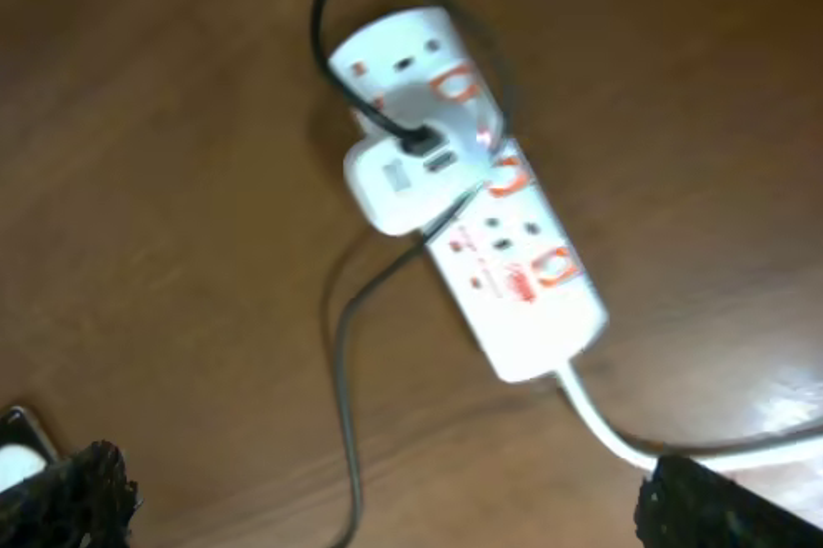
whats the distance gripper tips -> the phone located at (9, 452)
A. 40.8 cm
B. 19.2 cm
C. 9.0 cm

A

